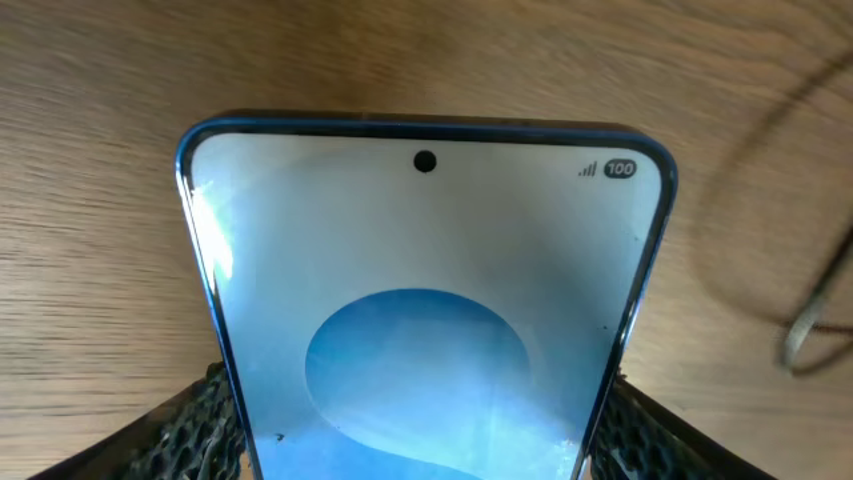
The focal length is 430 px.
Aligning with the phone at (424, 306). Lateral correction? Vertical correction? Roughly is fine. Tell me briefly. Adjust 0cm to the right and 3cm up.
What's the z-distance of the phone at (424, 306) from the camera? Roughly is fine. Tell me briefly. About 7cm from the camera.
